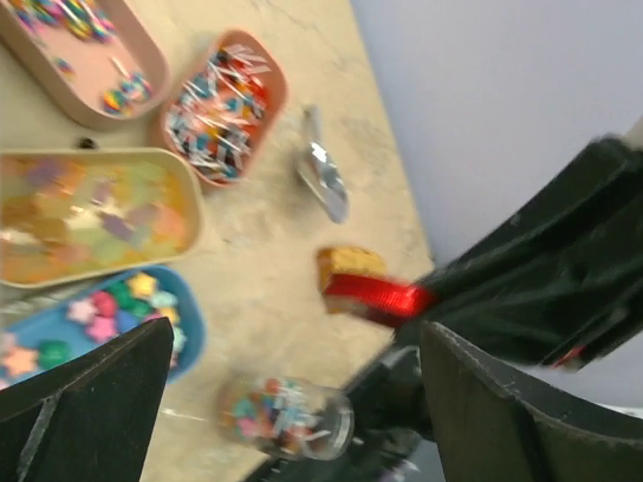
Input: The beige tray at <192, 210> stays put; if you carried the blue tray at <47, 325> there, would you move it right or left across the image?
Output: right
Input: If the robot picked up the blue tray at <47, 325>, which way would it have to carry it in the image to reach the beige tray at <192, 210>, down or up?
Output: up
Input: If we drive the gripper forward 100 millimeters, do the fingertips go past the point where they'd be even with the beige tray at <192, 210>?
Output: no
